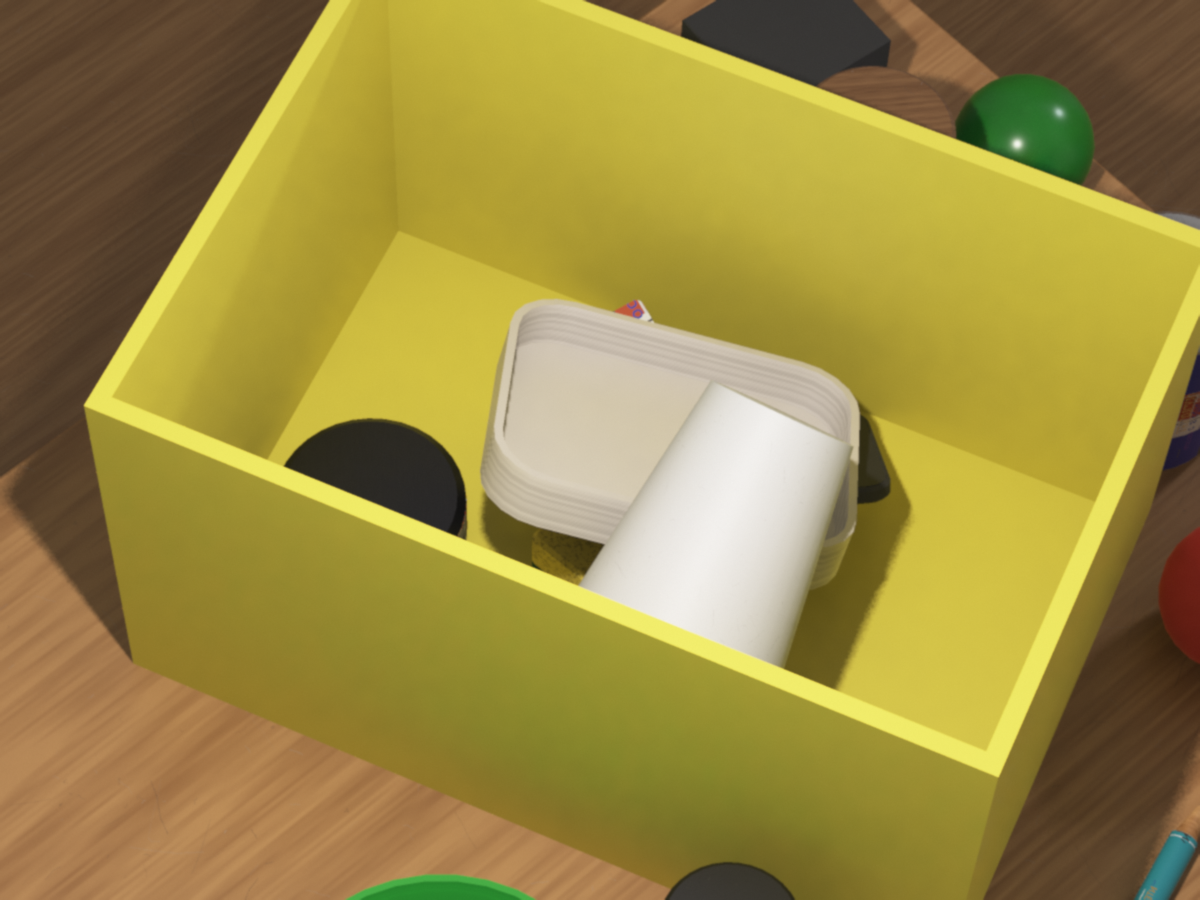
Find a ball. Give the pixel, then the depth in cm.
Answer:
(1030, 125), 171.5 cm

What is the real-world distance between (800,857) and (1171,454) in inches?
11.66

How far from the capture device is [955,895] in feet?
4.843

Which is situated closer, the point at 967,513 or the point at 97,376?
the point at 967,513

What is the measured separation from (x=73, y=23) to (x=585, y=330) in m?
1.168

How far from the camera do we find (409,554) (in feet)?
4.707

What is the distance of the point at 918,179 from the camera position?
154.1 cm

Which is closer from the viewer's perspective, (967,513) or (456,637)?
(456,637)

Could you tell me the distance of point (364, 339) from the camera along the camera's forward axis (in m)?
1.723

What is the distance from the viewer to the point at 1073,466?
1.671 metres

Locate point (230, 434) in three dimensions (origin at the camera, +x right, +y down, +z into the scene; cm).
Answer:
(-16.0, -0.7, 162.0)

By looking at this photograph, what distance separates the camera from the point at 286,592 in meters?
1.511

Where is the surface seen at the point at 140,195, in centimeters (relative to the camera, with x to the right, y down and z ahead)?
(-32.3, -17.9, 263.2)

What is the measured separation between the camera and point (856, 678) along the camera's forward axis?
164.0 centimetres

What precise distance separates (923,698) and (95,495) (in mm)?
382

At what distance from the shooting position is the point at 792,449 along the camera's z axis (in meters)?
1.475

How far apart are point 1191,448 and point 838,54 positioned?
9.42 inches

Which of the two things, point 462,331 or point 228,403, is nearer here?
point 228,403
